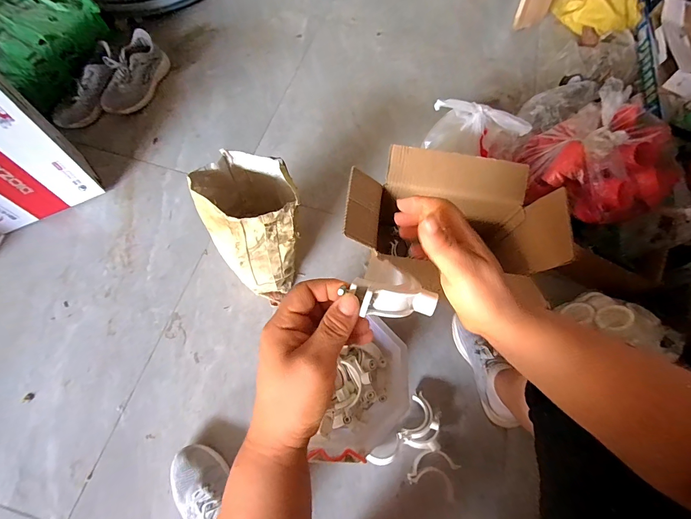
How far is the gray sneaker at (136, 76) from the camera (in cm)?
105.7
